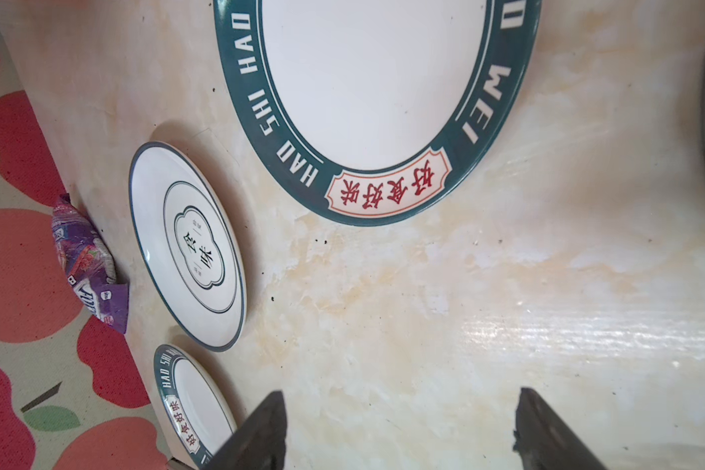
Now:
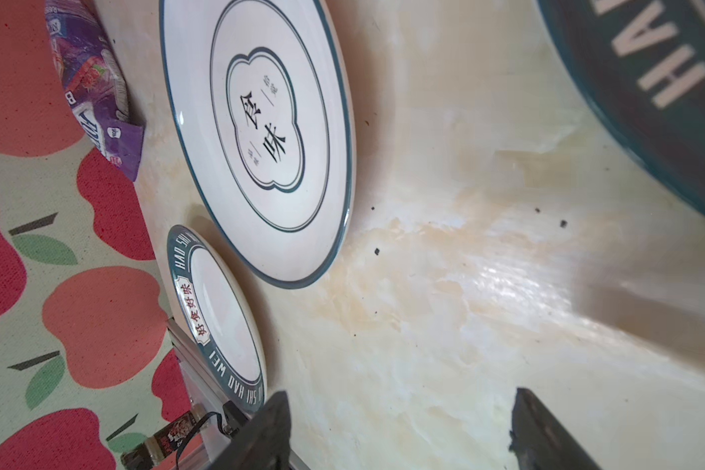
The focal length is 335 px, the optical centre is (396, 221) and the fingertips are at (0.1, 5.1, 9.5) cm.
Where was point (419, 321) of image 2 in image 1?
[303, 331]
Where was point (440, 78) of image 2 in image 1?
[264, 194]
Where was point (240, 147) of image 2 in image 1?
[189, 268]
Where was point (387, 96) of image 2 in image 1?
[249, 211]
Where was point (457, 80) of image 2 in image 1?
[271, 194]
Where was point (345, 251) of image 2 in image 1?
[258, 308]
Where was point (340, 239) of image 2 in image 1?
[243, 296]
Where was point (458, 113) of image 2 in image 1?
[277, 208]
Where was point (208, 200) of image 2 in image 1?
[175, 313]
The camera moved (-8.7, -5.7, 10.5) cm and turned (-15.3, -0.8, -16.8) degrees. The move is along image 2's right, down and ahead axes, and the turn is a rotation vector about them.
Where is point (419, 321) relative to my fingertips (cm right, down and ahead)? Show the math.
In image 1: (303, 331)
Lens distortion: small
With the camera's turn undone = (303, 331) rotated by (15.3, 0.8, 16.8) degrees = (298, 210)
Disparity in x = 298 - 419 = -121 px
Pixels from centre = 298 - 396 = -98 px
Depth = (focal length × move right - pixels from centre × move ahead) / disparity = (335 × (-8.7) - (-98) × 10.5) / (-121) = (-2914.5 - (-1029)) / (-121) = -1885.5 / (-121) = 15.6 cm
Right of the camera ≈ 1.1 cm
Down from the camera ≈ 4.3 cm
From the fingertips = (right, down, depth) - fingertips = (1.1, 4.3, 15.6) - (0.1, 5.1, 9.5) = (1.0, -0.8, 6.1) cm
Is that point where the fingertips would close? no
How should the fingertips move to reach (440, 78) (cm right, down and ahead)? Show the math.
In image 1: (264, 194)
Lens distortion: small
With the camera's turn undone = (264, 194) rotated by (15.3, 0.8, 16.8) degrees = (288, 61)
Disparity in x = 288 - 440 = -152 px
Pixels from centre = 288 - 396 = -108 px
Depth = (focal length × move right - pixels from centre × move ahead) / disparity = (335 × (-8.7) - (-108) × 10.5) / (-152) = (-2914.5 - (-1134)) / (-152) = -1780.5 / (-152) = 11.7 cm
Right of the camera ≈ 1.5 cm
Down from the camera ≈ -4.6 cm
From the fingertips = (right, down, depth) - fingertips = (1.5, -4.6, 11.7) - (0.1, 5.1, 9.5) = (1.4, -9.7, 2.2) cm
Is that point where the fingertips would close? no
